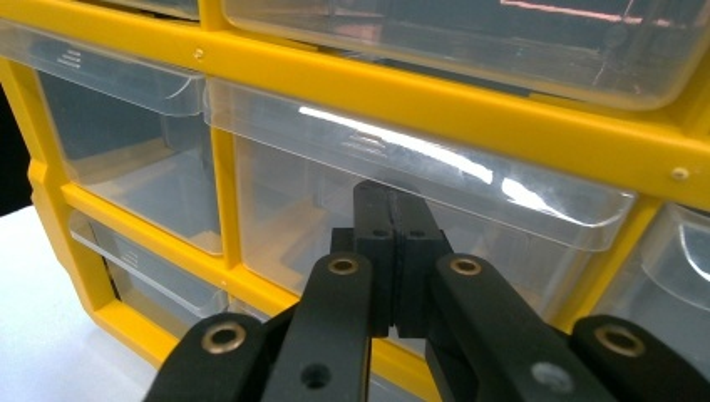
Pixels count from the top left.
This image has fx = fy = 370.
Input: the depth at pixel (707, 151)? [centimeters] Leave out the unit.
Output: 6.6
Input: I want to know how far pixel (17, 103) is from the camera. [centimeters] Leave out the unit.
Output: 17.8
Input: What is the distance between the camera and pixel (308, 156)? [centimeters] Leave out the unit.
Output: 10.8
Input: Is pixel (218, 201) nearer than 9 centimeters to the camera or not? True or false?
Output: false
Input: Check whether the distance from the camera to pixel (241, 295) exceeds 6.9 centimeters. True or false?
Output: true
